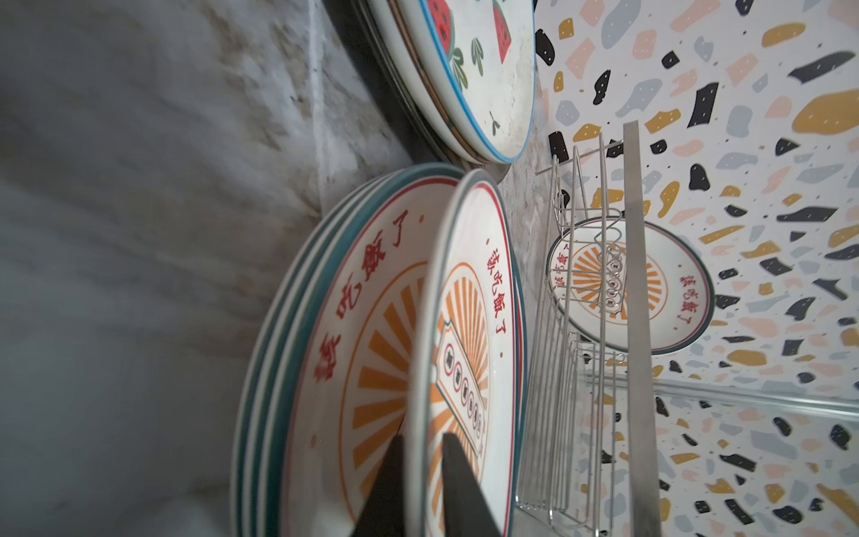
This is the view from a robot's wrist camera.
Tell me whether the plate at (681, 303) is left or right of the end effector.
right
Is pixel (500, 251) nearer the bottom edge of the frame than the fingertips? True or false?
false
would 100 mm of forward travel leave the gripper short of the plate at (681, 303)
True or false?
true
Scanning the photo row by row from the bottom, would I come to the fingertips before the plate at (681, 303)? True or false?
true
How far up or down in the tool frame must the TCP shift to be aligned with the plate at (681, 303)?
down: 87 mm
